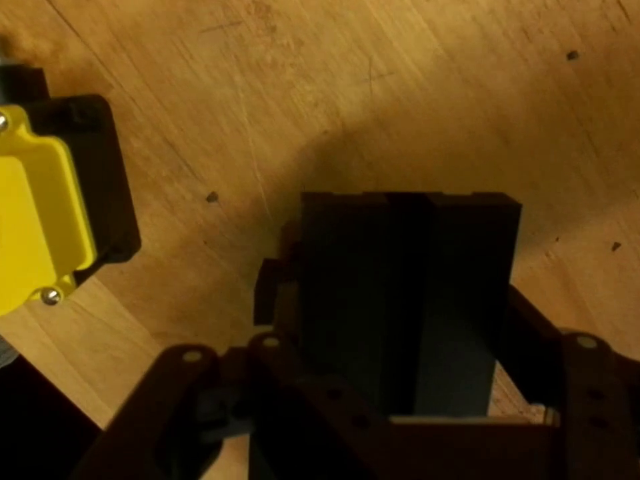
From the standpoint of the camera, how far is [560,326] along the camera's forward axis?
0.253 m

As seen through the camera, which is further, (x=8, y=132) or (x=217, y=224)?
(x=217, y=224)

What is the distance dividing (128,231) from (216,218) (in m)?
0.042

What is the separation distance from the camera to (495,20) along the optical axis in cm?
20.4

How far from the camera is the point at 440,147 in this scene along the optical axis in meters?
0.223

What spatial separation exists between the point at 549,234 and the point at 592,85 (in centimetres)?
6.8

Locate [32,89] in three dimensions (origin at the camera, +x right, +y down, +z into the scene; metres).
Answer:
(-0.124, -0.065, 0.208)

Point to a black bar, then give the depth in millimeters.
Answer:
[361, 266], 142 millimeters

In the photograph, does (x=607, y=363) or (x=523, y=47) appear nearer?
(x=607, y=363)

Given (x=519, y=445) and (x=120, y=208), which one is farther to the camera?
(x=120, y=208)

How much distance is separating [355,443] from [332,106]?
6.56 inches

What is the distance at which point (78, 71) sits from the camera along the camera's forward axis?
0.216 m

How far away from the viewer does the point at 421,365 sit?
5.99 inches

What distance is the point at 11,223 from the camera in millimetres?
169

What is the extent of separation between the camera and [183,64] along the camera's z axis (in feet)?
0.702

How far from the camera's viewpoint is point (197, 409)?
0.333 feet

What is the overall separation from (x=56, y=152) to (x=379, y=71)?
0.134 metres

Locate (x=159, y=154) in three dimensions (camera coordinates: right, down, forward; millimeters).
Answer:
(-75, -40, 228)
